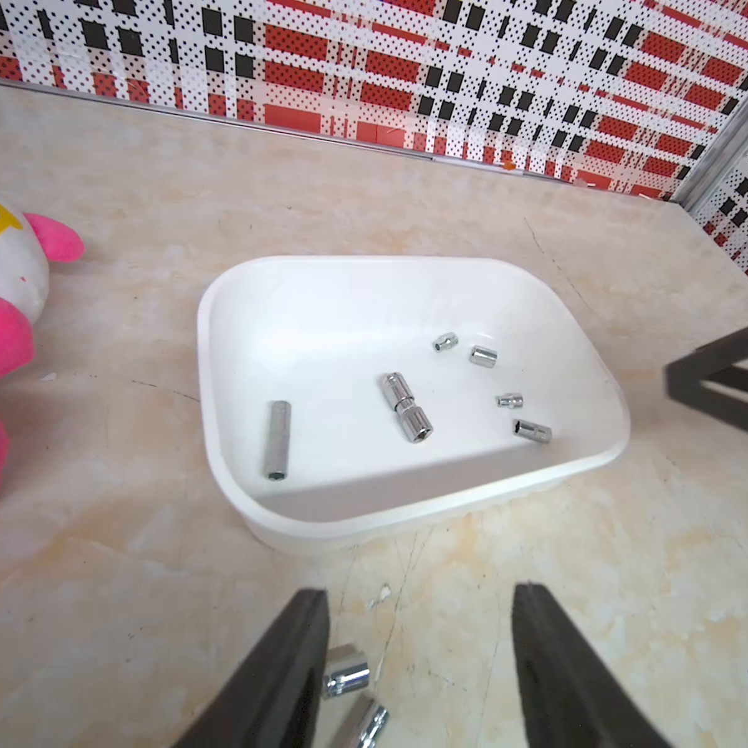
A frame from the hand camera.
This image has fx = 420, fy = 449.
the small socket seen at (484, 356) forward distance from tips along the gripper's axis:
24.6 centimeters
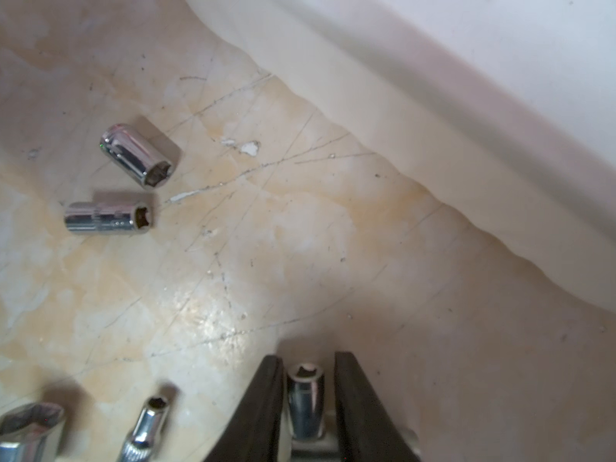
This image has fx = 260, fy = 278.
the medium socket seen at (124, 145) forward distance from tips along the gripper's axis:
3.2 centimeters
